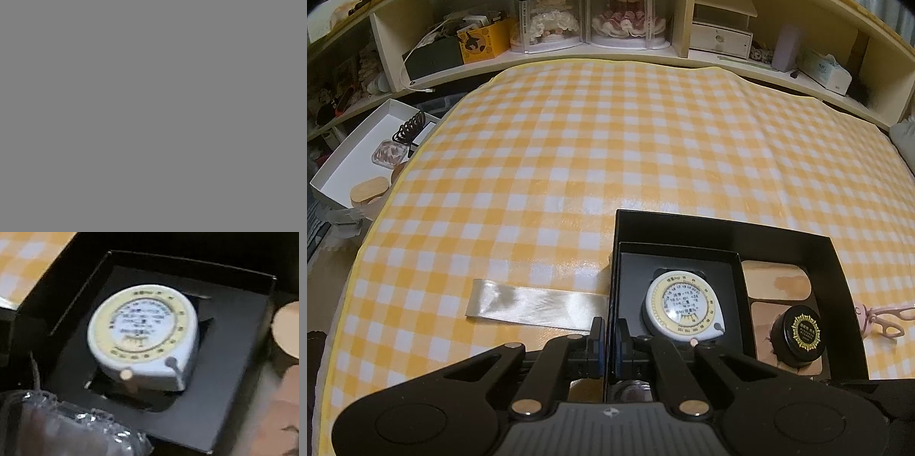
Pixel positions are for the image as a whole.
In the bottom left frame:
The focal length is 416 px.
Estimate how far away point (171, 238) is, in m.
0.219
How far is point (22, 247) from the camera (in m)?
0.337
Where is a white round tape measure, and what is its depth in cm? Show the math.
Location: (145, 338)
Opposite edges: (86, 336), (198, 339)
Apparent size = sqrt((198 - 86)^2 + (339 - 336)^2) = 112 px
Actual size ≈ 5.4 cm
Depth = focal length * actual size / apparent size = 416 * 5.4 / 112 = 20.1 cm
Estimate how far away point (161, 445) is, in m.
0.174
